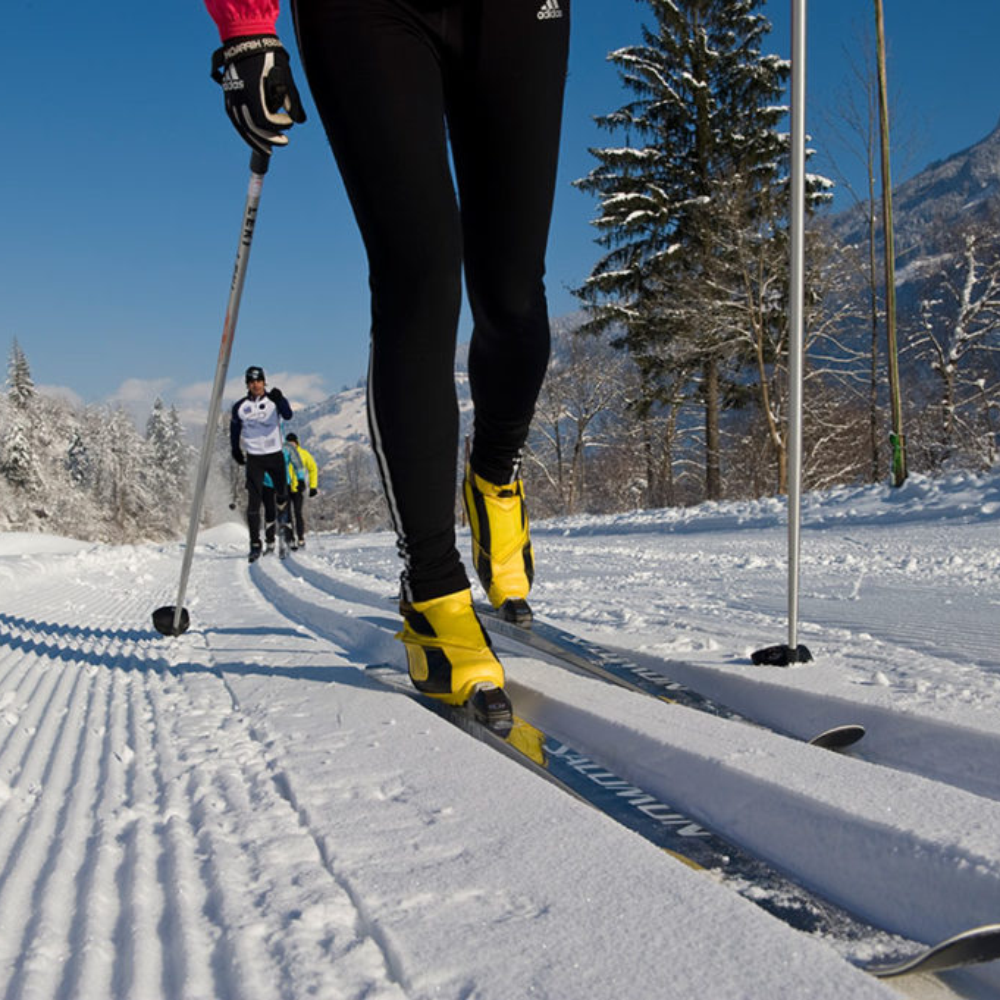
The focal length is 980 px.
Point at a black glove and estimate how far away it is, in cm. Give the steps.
Pixel: (257, 88)
Edges: (241, 37), (276, 144)
Apparent size = √((276 − 241)² + (144 − 37)²) = 113 px
True size ≈ 14.4 cm
Distance from the camera = focal length × true size ÷ apparent size = 980 × 14.4 ÷ 113 = 124.9 cm
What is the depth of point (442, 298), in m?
1.08
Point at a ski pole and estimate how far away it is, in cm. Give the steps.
Pixel: (176, 611)
Edges: (172, 633), (262, 154)
Apparent size = √((262 − 172)² + (633 − 154)²) = 487 px
True size ≈ 87.3 cm
Distance from the camera = focal length × true size ÷ apparent size = 980 × 87.3 ÷ 487 = 175.7 cm
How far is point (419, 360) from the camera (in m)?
1.10
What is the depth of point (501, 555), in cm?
138.9
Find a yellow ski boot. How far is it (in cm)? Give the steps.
Pixel: (500, 544)
Edges: (470, 464), (517, 620)
Apparent size = √((517 − 470)² + (620 − 464)²) = 163 px
True size ≈ 22.9 cm
Distance from the camera = focal length × true size ÷ apparent size = 980 × 22.9 ÷ 163 = 137.7 cm
